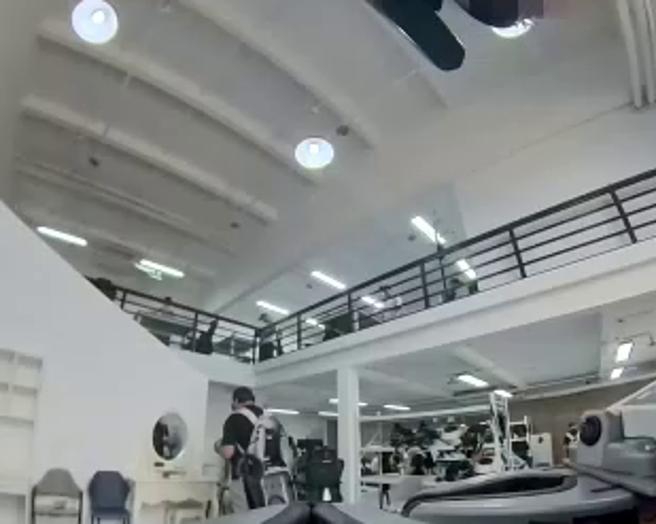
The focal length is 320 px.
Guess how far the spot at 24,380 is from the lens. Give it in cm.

I'd estimate 217.2 cm.

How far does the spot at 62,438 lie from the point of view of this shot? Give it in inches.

About 87.5 in from the camera.

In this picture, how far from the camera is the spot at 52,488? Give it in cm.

It's 187.5 cm away.

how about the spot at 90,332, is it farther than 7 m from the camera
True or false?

False.

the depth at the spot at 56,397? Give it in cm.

Somewhere near 236.2 cm.

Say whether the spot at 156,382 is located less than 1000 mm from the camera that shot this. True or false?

False.

